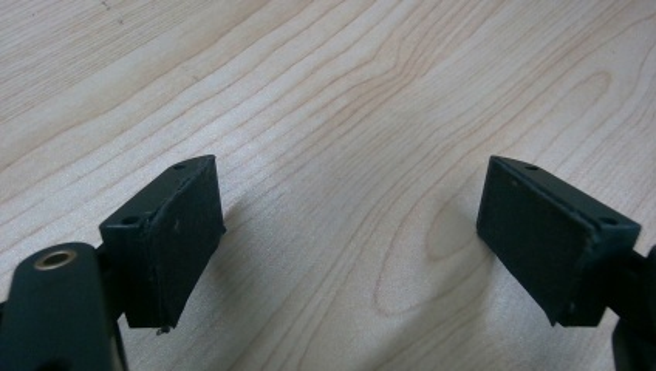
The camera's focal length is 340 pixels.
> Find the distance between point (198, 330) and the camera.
Point (198, 330) sits about 91 mm away.
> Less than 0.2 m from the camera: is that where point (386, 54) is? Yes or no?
Yes
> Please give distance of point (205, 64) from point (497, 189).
Somewhere around 111 mm.
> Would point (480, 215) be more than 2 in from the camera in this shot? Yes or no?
Yes
